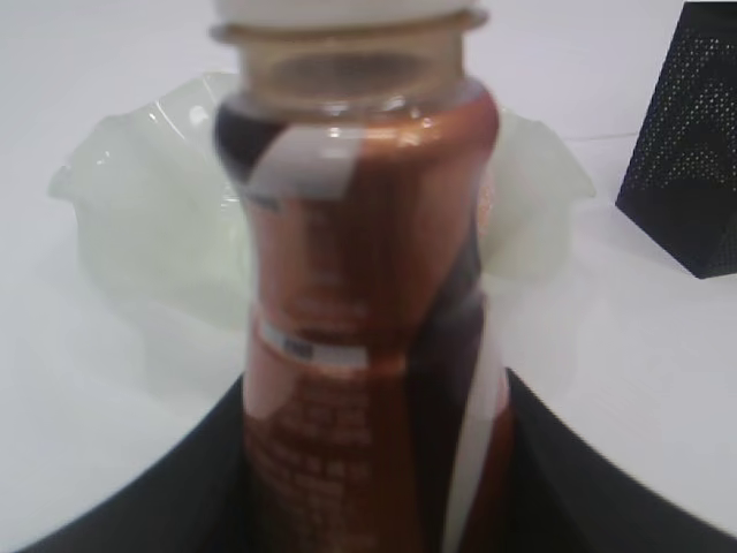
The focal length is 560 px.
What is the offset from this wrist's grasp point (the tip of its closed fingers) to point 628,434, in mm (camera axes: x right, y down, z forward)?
(90, 31, 83)

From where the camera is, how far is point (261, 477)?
8.6cm

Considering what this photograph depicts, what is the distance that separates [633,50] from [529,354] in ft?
1.477

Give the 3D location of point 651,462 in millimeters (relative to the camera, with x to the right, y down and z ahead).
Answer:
(96, 70, 194)

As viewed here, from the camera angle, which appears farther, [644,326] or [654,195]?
[654,195]

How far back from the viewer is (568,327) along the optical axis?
0.247m

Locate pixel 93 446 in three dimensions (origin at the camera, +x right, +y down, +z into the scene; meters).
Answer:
(-0.093, 0.064, 0.193)

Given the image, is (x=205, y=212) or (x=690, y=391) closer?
(x=690, y=391)

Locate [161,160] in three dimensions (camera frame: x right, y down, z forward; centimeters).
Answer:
(-10.1, -4.7, 27.8)

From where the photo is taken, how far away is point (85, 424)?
0.658 feet

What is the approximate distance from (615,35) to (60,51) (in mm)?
542

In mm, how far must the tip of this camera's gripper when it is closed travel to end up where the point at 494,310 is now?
143

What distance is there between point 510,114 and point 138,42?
0.392m

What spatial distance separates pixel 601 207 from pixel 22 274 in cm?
30.3

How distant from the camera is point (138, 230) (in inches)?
9.42

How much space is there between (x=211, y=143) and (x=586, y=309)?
20.5cm

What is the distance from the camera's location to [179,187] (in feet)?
0.923

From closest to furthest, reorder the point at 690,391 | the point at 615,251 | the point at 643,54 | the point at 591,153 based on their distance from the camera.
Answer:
the point at 690,391, the point at 615,251, the point at 591,153, the point at 643,54

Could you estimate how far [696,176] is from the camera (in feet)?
0.889

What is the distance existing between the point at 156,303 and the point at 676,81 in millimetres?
260

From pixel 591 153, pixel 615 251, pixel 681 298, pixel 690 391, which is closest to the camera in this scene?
pixel 690 391

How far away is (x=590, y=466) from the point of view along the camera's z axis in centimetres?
8.1

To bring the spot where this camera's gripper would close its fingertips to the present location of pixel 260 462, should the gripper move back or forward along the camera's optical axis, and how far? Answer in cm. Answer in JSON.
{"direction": "back", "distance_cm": 3.4}

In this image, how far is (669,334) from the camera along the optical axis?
0.806 feet

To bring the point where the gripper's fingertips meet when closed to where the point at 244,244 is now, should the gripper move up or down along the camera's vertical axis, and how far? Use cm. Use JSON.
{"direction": "up", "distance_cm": 3.8}

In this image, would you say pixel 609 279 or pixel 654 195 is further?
pixel 654 195

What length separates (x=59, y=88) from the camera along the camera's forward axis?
0.441 m
